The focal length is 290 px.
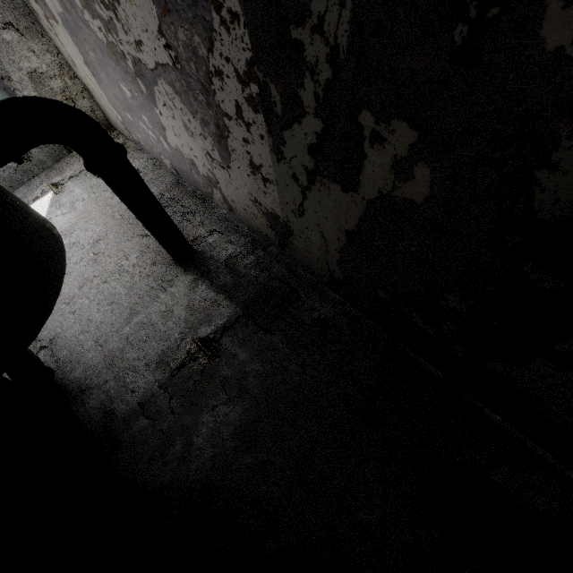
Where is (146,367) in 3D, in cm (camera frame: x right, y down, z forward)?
(-322, 186, 658)

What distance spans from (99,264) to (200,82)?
582 cm

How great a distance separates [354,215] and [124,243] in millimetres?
6963

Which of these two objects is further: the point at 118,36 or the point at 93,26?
the point at 93,26

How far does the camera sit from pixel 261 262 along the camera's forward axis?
24.5 feet

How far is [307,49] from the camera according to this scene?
2.75 metres

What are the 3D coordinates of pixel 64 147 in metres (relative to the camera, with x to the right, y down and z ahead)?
(-7.72, -4.85, 9.98)

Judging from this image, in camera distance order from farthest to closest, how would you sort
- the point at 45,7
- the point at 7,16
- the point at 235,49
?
the point at 7,16 > the point at 45,7 > the point at 235,49

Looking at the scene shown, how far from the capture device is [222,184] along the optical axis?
6.98 meters

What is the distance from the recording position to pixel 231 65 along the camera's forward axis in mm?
3676

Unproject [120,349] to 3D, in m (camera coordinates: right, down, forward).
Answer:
(-3.96, 1.51, 6.83)

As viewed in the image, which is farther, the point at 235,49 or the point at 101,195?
the point at 101,195

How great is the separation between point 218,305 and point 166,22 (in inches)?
203

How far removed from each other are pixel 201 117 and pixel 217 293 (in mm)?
3811

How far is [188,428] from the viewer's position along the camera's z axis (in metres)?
5.93

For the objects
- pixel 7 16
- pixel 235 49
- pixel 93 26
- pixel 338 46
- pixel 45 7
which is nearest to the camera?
pixel 338 46

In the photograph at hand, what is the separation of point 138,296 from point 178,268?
124 centimetres

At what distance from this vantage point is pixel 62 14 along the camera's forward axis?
642 centimetres

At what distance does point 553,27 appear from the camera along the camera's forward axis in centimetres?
159

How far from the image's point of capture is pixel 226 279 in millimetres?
7352

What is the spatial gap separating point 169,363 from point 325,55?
6.30 metres

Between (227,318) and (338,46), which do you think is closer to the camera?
(338,46)

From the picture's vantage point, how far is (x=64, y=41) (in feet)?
25.1
